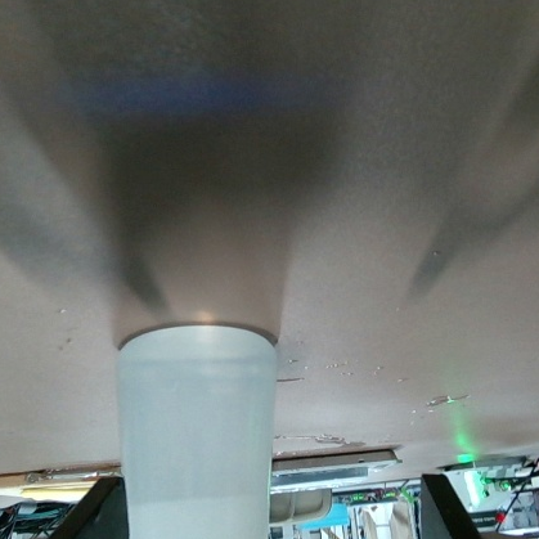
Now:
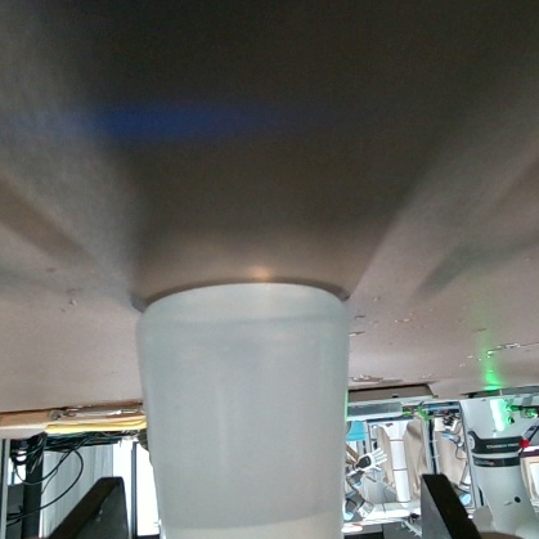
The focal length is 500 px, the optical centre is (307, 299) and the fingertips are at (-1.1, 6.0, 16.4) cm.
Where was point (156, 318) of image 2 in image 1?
[129, 354]
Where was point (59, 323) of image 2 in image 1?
[55, 361]
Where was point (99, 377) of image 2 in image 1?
[80, 427]
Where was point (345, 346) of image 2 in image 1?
[275, 384]
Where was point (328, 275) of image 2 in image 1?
[260, 319]
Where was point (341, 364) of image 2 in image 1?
[271, 399]
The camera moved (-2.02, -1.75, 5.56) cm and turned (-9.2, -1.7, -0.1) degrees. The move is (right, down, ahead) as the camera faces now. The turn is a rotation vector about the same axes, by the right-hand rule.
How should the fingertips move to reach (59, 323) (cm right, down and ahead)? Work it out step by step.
Same point in image 1: (55, 361)
Lens distortion: small
With the camera's turn undone = (55, 361) rotated by (9.2, 1.7, 0.1) degrees = (75, 280)
Parallax in y = 280 − 323 = -43 px
Pixels from centre = 280 − 299 = -19 px
Depth = (focal length × move down − pixels from centre × move ahead) ÷ parallax = (500 × (-1.75) − (-19) × 5.56) ÷ (-43) = (-875 − (-105.64)) ÷ (-43) = -769.36 ÷ (-43) = 17.9 cm
Right of the camera = (x − centre x) × depth ÷ focal length = (59 − 307) × 17.9 ÷ 500 = -8.9 cm
Down from the camera = (y − centre y) × depth ÷ focal length = (323 − 299) × 17.9 ÷ 500 = 0.9 cm
From the fingertips = (right, down, depth) − fingertips = (-8.9, 0.9, 17.9) − (-1.1, 6.0, 16.4) = (-7.8, -5.1, 1.5) cm
Between the fingers? no
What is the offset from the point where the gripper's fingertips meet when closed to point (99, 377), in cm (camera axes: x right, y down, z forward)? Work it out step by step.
Same point in image 1: (80, 427)
Lens distortion: small
With the camera's turn undone = (80, 427) rotated by (9.2, 1.7, 0.1) degrees = (103, 343)
Parallax in y = 343 − 377 = -34 px
Pixels from centre = 343 − 299 = 44 px
Depth = (focal length × move down − pixels from centre × move ahead) ÷ parallax = (500 × (-1.75) − 44 × 5.56) ÷ (-34) = (-875 − 244.64) ÷ (-34) = -1119.64 ÷ (-34) = 32.9 cm
Right of the camera = (x − centre x) × depth ÷ focal length = (99 − 307) × 32.9 ÷ 500 = -13.7 cm
Down from the camera = (y − centre y) × depth ÷ focal length = (377 − 299) × 32.9 ÷ 500 = 5.1 cm
From the fingertips = (right, down, depth) − fingertips = (-13.7, 5.1, 32.9) − (-1.1, 6.0, 16.4) = (-12.6, -0.9, 16.5) cm
Between the fingers? no
